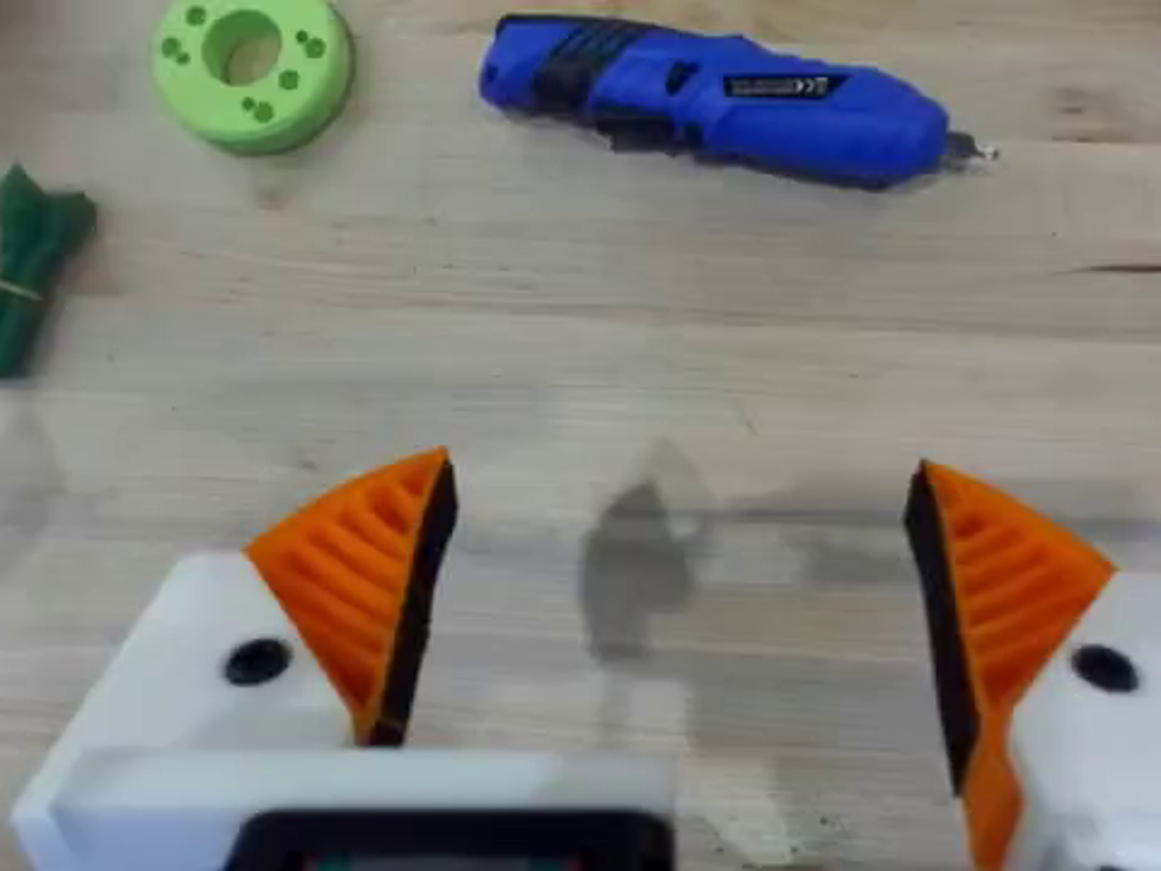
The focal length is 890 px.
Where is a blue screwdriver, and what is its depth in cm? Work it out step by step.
Position in the image: (705, 97)
Endpoints: (484, 59), (971, 141)
Apparent size = sqrt((971 - 484)**2 + (141 - 59)**2) = 494 px
True size ~ 22.1 cm
Depth = focal length * true size / apparent size = 890 * 22.1 / 494 = 39.8 cm
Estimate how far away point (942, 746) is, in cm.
37.8
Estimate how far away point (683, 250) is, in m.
0.409
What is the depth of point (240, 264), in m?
0.422
